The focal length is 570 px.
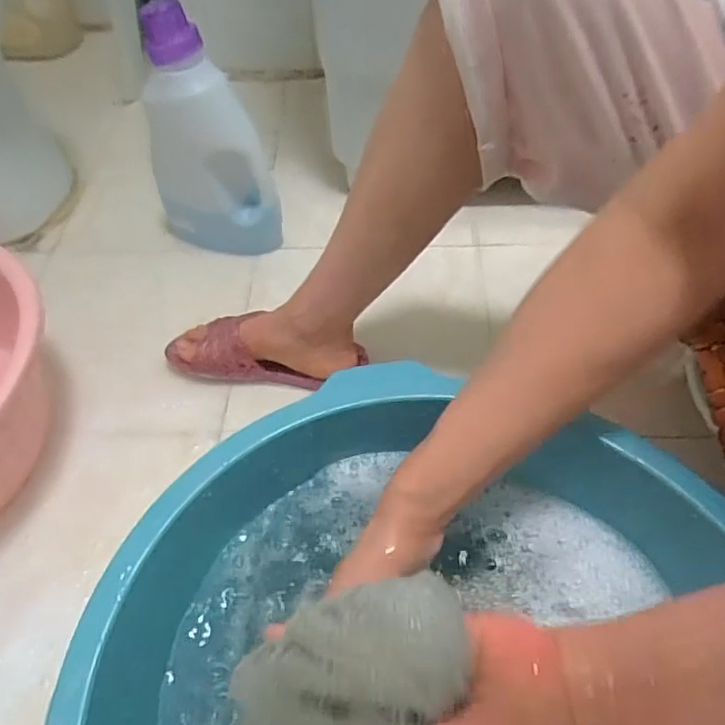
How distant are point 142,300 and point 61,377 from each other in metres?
0.152

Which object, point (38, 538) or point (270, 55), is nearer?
point (38, 538)

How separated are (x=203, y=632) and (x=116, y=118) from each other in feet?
3.115

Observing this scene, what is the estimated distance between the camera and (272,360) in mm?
629

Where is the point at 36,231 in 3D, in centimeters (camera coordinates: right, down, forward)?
(-46.4, -18.6, 79.3)

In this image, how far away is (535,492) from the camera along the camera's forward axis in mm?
424

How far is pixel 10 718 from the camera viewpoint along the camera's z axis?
419 millimetres

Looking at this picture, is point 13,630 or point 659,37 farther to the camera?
point 13,630

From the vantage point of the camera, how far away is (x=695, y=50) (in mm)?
349

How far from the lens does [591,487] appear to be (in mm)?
415

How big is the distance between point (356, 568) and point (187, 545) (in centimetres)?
14.2

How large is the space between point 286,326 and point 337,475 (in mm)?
215

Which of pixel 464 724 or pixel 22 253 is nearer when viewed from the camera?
pixel 464 724

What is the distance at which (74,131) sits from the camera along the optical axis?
0.924 meters

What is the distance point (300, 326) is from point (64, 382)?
31.1 cm

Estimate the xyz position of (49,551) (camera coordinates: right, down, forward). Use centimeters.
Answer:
(-29.1, 17.6, 50.5)

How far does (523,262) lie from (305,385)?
33.7 centimetres

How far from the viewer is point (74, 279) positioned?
30.22 inches

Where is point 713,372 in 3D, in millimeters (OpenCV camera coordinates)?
(269, 9, 463)

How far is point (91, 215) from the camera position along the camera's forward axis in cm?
84.8

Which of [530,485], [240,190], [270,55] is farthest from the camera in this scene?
[270,55]

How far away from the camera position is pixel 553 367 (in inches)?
12.60

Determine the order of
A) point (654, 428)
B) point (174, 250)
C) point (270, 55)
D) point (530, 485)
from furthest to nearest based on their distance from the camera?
point (270, 55) → point (174, 250) → point (654, 428) → point (530, 485)
